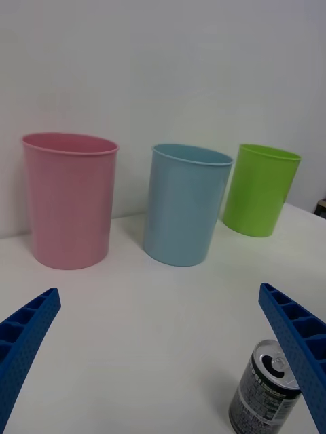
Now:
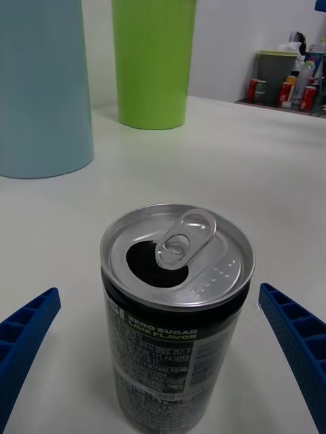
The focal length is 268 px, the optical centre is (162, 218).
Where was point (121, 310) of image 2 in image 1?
[260, 379]
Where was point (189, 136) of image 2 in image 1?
[277, 248]
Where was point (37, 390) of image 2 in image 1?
[192, 400]
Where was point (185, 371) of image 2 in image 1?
[275, 410]
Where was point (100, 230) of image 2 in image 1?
[216, 317]
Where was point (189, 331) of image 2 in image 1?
[282, 395]
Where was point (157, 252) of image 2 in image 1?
[272, 362]
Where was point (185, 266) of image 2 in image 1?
[283, 372]
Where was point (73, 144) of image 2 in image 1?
[201, 248]
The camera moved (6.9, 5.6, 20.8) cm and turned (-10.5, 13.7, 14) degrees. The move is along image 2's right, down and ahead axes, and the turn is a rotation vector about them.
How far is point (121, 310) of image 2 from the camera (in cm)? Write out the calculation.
In image 1: (260, 379)
Lens distortion: small
Without the rotation = (260, 379) rotated by (10.5, -13.7, -14) degrees = (213, 294)
Parallax in x = 213 - 121 = 92 px
Pixels from centre = 213 - 162 = 51 px
Depth = (focal length * move right - pixels from centre * move ahead) / parallax = (268 * 6.9 - 51 * 20.8) / 92 = (1849.2 - 1060.8) / 92 = 788.4 / 92 = 8.6 cm
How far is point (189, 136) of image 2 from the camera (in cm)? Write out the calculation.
In image 1: (277, 248)
Lens distortion: small
Without the rotation = (277, 248) rotated by (10.5, -13.7, -14) degrees = (205, 179)
Parallax in y = 179 - 136 = 43 px
Pixels from centre = 179 - 218 = -39 px
Depth = (focal length * move down - pixels from centre * move ahead) / parallax = (268 * 5.6 - (-39) * 20.8) / 43 = (1500.8 - (-811.2)) / 43 = 2312 / 43 = 53.8 cm
